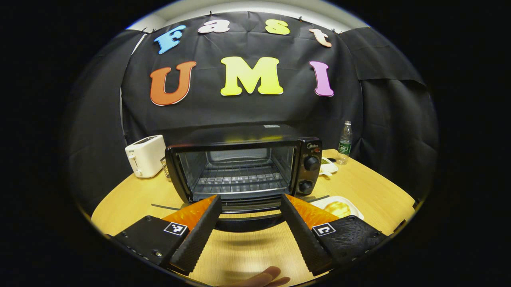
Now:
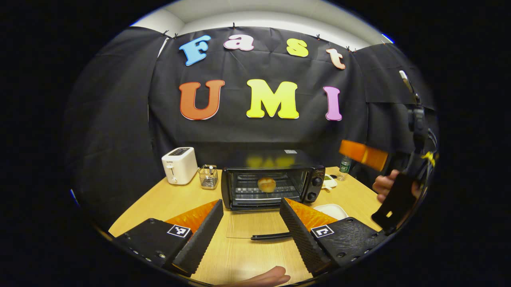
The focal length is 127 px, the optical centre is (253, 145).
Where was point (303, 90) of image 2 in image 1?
[286, 65]
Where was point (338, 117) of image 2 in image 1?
[330, 92]
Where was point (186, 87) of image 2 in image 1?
[156, 74]
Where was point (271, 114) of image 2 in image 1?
[250, 91]
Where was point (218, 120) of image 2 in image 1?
[189, 103]
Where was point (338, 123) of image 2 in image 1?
[330, 100]
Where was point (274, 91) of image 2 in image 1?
[252, 67]
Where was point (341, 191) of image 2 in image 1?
[343, 177]
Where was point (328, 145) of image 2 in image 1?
[321, 124]
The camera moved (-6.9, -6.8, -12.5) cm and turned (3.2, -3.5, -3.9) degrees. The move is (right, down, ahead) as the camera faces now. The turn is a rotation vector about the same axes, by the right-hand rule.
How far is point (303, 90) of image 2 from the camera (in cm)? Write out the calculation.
In image 1: (286, 65)
Lens distortion: too large to triangulate
Depth by eye ≈ 71.9 cm
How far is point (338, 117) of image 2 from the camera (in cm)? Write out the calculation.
In image 1: (330, 92)
Lens distortion: too large to triangulate
Depth by eye ≈ 73.9 cm
